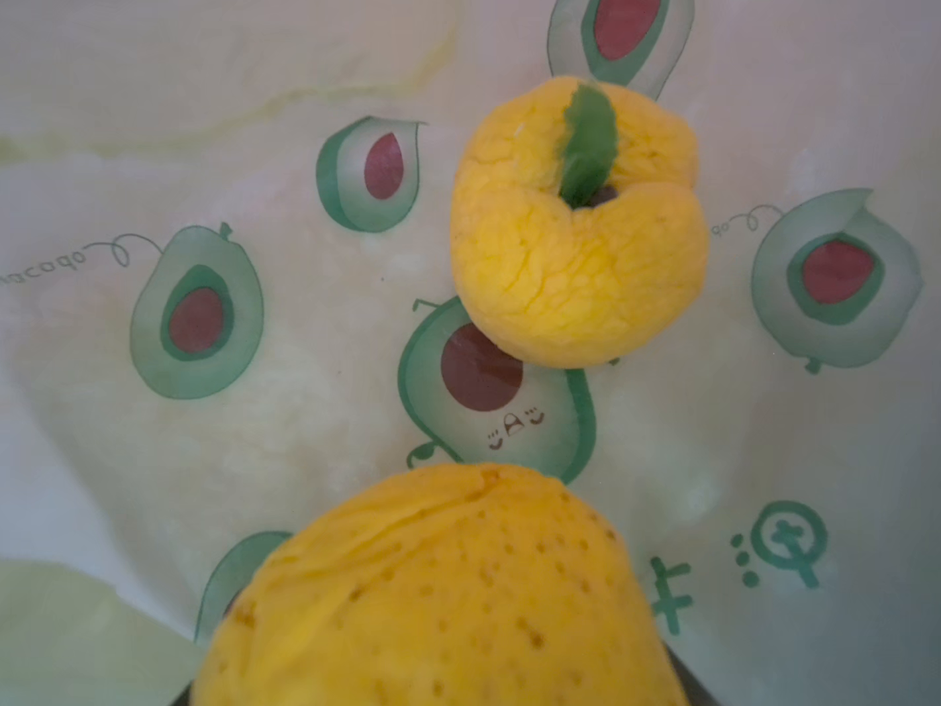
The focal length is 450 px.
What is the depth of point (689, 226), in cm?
10.0
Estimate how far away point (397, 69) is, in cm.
16.3
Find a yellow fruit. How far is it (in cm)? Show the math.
Location: (573, 283)
Edge pixels: (451, 222), (704, 222)
Span in the image = 704 - 451 = 253 px
Real span ~ 5.9 cm
Distance = focal length * real span / span in the image = 450 * 5.9 / 253 = 10.5 cm
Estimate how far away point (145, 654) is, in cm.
13.6
